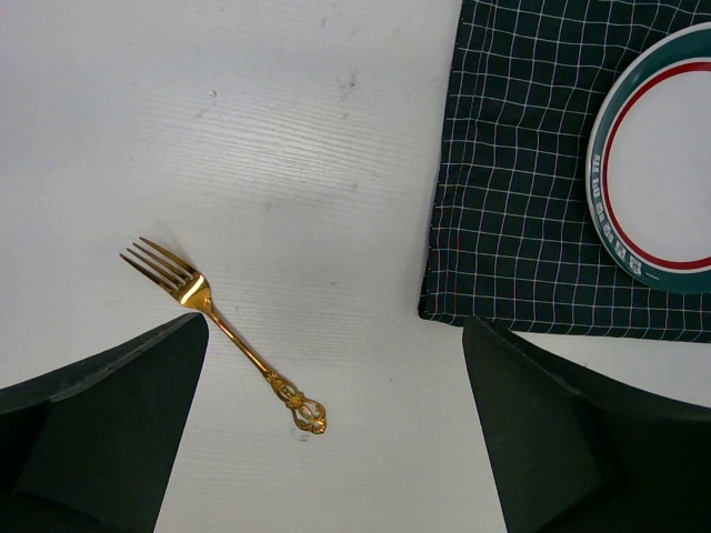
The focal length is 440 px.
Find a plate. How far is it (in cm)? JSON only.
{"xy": [648, 166], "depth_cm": 33.2}
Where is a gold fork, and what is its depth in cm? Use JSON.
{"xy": [181, 280], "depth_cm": 31.5}
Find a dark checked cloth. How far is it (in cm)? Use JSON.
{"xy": [517, 258], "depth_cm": 33.7}
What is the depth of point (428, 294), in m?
0.324
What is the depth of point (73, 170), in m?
0.296
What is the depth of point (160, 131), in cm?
29.7
